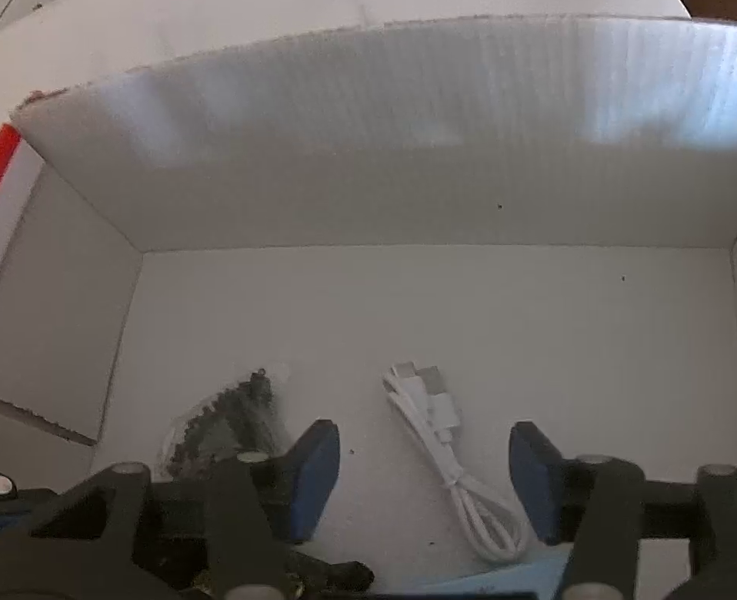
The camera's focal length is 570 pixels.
In this image, which is closer: the spot at (93, 242) or the spot at (485, 161)?
1. the spot at (485, 161) 2. the spot at (93, 242)
1
What's the spatial distance between the spot at (485, 161) and the spot at (93, 242)?
1. 286 mm 2. 728 mm 3. 456 mm 4. 179 mm
4
What's the z-distance of the spot at (88, 33) from the camera?
1. 42 mm 2. 420 mm 3. 90 mm 4. 195 mm
2
distance camera the spot at (359, 383)
1. 418 mm 2. 1511 mm 3. 795 mm 4. 220 mm
4
Estimate how far from the lens the spot at (573, 407) is.
1. 193 mm 2. 411 mm
1
Estimate depth: the spot at (386, 329).
1. 63 mm 2. 120 mm 3. 34 mm 4. 226 mm
4
Now find how far the spot at (501, 69) is from the spot at (386, 329).
1. 114 mm 2. 187 mm
1
